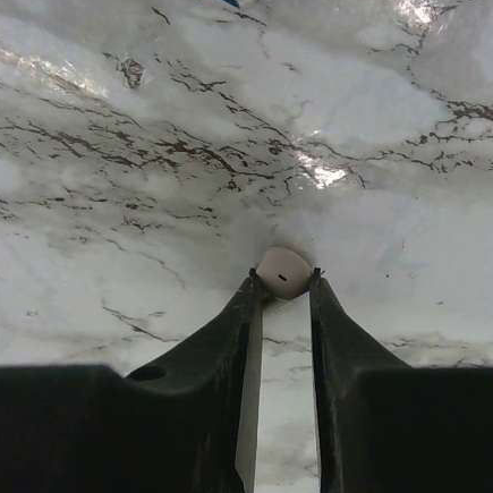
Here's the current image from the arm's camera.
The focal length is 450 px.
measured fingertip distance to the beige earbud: 5 millimetres.
